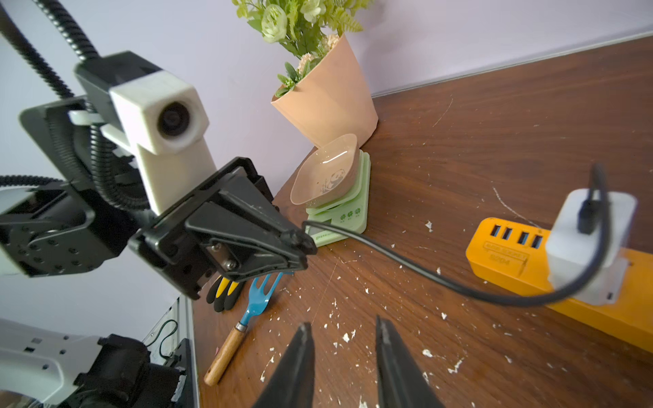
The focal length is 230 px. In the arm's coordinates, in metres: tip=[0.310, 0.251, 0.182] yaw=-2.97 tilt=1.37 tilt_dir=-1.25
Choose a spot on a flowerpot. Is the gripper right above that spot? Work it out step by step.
Flowerpot: at (330, 102)
Going straight down, the gripper lands: below the image
Offset right in the image ≈ -0.045 m
Offset up in the image ≈ 0.418 m
Image right, in the arm's axes = (cos(yaw), sin(yaw)) = (cos(-2.97), sin(-2.97)) = (-0.985, -0.171)
Image up, in the arm's axes = (-sin(yaw), cos(yaw)) = (0.171, -0.985)
Move = offset right · image right + offset up · image up = -0.045 · (-0.985, -0.171) + 0.418 · (0.171, -0.985) = (0.116, -0.404) m
Goal = tip + move = (0.310, 0.251) + (0.116, -0.404) = (0.426, -0.153) m
Distance to move = √(0.116² + (-0.404)²) = 0.420 m
Lined up (within 0.02 m)? 0.420 ≥ 0.02, so no
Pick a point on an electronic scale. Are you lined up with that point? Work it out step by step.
Electronic scale: at (348, 216)
Going straight down, the gripper lands: below the image
Offset right in the image ≈ -0.082 m
Offset up in the image ≈ 0.235 m
Image right, in the arm's axes = (cos(yaw), sin(yaw)) = (cos(-2.97), sin(-2.97)) = (-0.985, -0.171)
Image up, in the arm's axes = (-sin(yaw), cos(yaw)) = (0.171, -0.985)
Move = offset right · image right + offset up · image up = -0.082 · (-0.985, -0.171) + 0.235 · (0.171, -0.985) = (0.121, -0.217) m
Goal = tip + move = (0.310, 0.251) + (0.121, -0.217) = (0.431, 0.034) m
Distance to move = √(0.121² + (-0.217)²) = 0.248 m
Lined up (within 0.02 m)? 0.248 ≥ 0.02, so no
